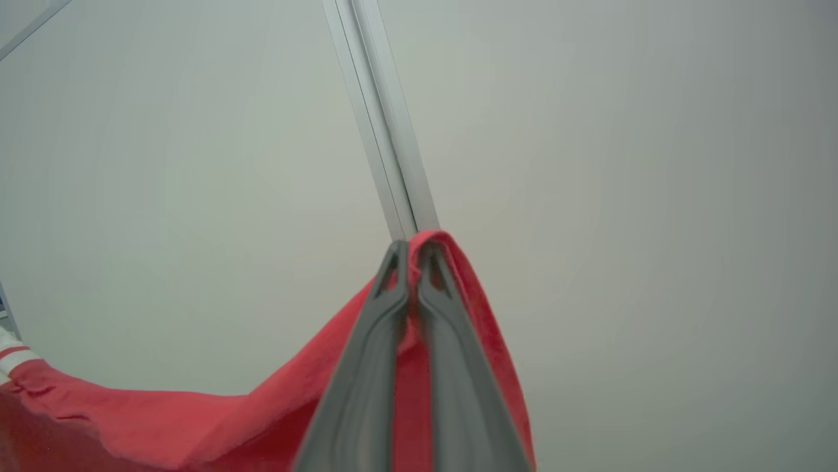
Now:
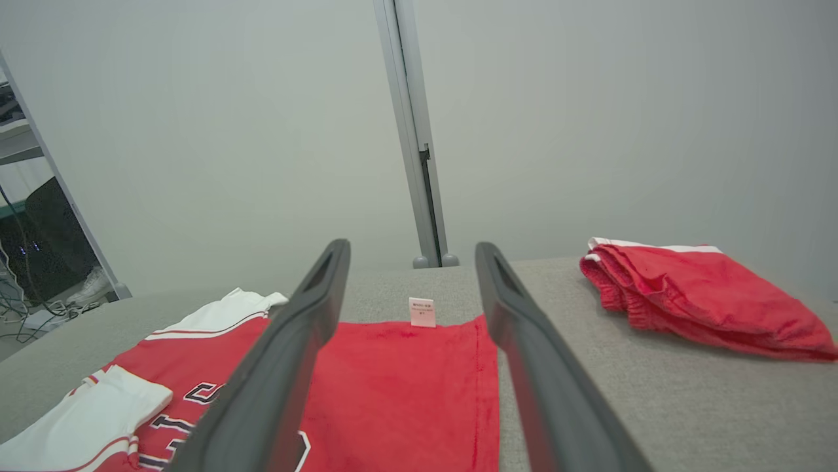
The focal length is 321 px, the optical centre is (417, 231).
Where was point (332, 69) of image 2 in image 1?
[330, 268]
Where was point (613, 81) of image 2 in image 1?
[745, 270]
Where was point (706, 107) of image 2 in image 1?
out of view
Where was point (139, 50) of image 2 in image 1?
[117, 245]
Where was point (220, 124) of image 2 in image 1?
[199, 329]
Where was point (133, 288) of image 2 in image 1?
out of view
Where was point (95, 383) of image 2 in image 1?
out of view
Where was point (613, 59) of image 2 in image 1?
[740, 241]
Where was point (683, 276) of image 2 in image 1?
out of view
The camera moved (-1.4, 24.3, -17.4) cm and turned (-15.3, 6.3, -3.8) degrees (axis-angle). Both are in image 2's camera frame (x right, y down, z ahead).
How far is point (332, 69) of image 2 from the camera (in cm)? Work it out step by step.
Match in image 1: (330, 268)
Lens distortion: small
Without the rotation = (330, 268) rotated by (15.3, -6.3, 3.8) degrees = (290, 174)
Disparity in y = 174 - 69 = 105 px
Pixels from centre = 174 - 231 = -57 px
Depth = (focal length * move down - pixels from centre * move ahead) / disparity = (321 * 24.3 - (-57) * (-17.4)) / 105 = (7800.3 - 991.8) / 105 = 6808.5 / 105 = 64.8 cm
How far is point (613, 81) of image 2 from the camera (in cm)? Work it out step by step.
Match in image 1: (745, 270)
Lens distortion: too large to triangulate
Depth by eye: about 57.9 cm
